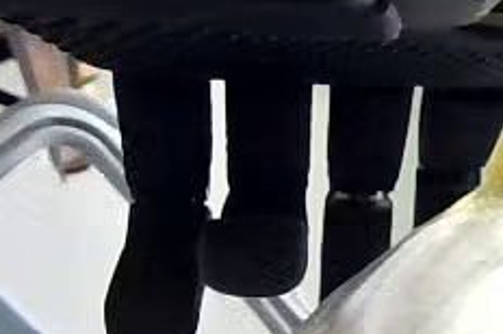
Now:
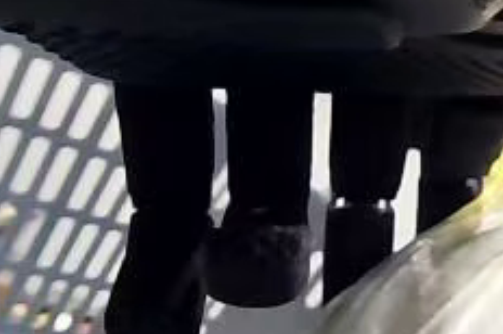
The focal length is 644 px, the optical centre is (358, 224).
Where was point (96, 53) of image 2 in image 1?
on the gripper
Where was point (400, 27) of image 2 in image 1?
on the gripper
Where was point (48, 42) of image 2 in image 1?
on the gripper
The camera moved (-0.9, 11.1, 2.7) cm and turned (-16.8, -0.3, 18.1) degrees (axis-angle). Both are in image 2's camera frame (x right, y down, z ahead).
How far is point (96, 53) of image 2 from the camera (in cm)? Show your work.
Same point in image 1: it moves with the camera, so can't triangulate
Depth by eye ≈ 8.4 cm
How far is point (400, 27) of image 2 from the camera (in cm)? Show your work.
Same point in image 1: it moves with the camera, so can't triangulate
Depth by eye ≈ 6.6 cm
